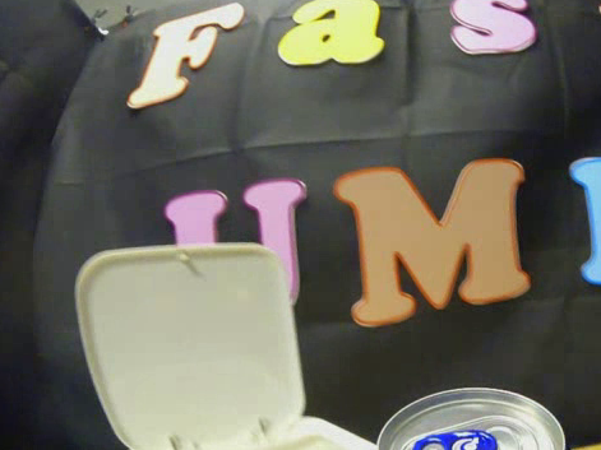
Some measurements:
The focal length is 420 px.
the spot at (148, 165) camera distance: 85 cm.
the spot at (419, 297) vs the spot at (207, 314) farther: The spot at (419, 297).
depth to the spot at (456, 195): 65 cm.
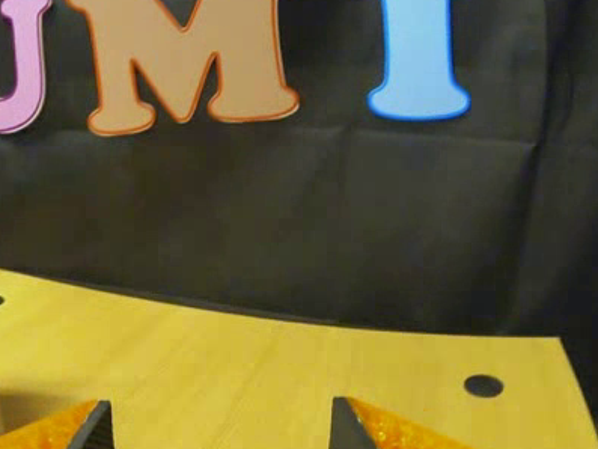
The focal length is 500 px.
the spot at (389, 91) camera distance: 69 cm.
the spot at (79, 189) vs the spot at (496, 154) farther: The spot at (79, 189).
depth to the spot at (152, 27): 69 cm.
